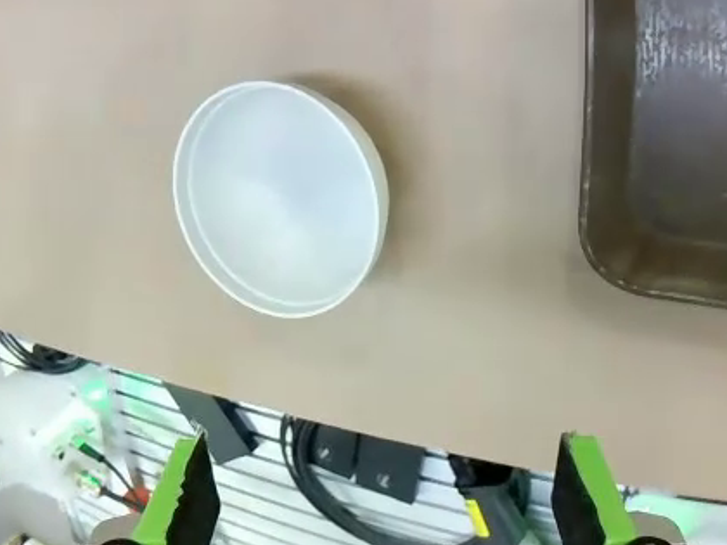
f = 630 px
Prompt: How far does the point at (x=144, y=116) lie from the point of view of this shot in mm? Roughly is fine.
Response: approximately 361 millimeters

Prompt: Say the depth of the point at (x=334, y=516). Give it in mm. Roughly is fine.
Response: approximately 612 millimeters

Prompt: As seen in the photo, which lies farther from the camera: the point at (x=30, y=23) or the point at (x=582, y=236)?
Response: the point at (x=30, y=23)

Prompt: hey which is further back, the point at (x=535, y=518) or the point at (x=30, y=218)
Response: the point at (x=535, y=518)

